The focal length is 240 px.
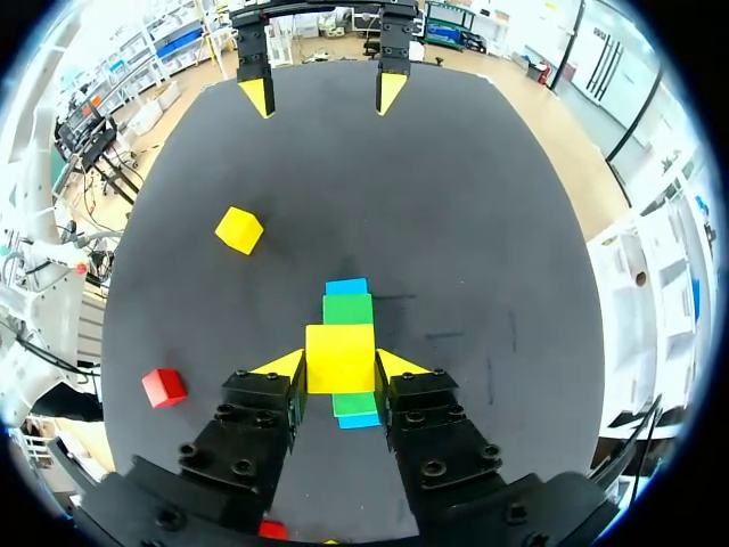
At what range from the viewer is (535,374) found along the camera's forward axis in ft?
0.55

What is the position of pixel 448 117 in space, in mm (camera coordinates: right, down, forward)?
(151, -227, 296)

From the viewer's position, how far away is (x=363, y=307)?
0.458ft

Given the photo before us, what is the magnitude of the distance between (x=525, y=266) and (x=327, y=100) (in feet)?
1.17

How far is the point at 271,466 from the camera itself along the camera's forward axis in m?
0.04

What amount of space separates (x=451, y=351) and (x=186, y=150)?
0.45 m

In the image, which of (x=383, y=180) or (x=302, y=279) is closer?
(x=302, y=279)

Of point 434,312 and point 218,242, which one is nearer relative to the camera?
point 434,312

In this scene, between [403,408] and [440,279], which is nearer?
[403,408]

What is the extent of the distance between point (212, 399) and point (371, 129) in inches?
14.13

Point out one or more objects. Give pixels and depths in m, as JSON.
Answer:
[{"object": "yellow cube", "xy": [341, 358], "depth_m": 0.109}]

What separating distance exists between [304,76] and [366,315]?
0.46 metres

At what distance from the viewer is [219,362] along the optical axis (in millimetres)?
183

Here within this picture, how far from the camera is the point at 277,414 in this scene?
0.212 feet

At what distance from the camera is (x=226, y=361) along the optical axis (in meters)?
0.18

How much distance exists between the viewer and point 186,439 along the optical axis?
0.496 feet

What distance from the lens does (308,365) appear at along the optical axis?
108 mm

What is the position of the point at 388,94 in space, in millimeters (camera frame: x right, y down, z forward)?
(29, -128, 145)
